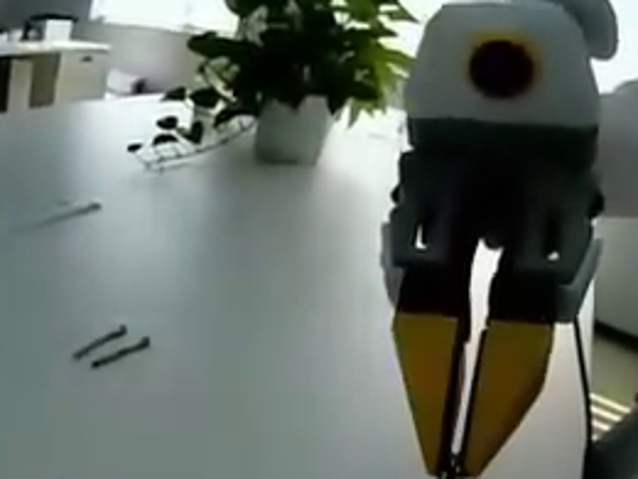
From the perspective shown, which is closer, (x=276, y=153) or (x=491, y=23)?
(x=491, y=23)

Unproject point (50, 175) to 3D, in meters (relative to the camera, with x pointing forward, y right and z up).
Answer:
(0.660, -0.382, 0.094)

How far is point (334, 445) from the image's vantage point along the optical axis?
0.31 m

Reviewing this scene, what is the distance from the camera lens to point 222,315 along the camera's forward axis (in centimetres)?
42.6

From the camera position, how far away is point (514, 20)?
0.546 feet

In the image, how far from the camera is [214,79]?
82.2 centimetres

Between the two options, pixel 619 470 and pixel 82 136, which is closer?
pixel 619 470

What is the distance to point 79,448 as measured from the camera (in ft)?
0.86

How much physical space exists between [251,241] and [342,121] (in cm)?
94.0

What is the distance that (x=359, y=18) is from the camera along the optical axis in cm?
84.1

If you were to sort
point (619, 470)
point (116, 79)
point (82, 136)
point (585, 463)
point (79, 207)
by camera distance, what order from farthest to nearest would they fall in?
1. point (116, 79)
2. point (82, 136)
3. point (79, 207)
4. point (585, 463)
5. point (619, 470)

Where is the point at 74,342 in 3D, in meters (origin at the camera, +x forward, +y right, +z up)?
(0.352, -0.185, -0.070)

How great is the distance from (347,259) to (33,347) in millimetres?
348

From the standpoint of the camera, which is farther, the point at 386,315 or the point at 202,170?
the point at 202,170

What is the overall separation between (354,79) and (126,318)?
60.1cm

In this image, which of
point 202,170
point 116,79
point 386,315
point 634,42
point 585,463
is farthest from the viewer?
point 116,79

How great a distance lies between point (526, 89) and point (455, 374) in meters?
0.11

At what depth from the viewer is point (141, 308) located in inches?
16.26

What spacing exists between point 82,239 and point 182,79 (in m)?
3.11

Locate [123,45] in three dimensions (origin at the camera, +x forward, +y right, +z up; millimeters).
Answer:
(3559, -1524, 1450)

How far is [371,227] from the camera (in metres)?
0.69

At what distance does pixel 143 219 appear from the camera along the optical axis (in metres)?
0.58

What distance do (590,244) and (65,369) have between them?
1.072 feet
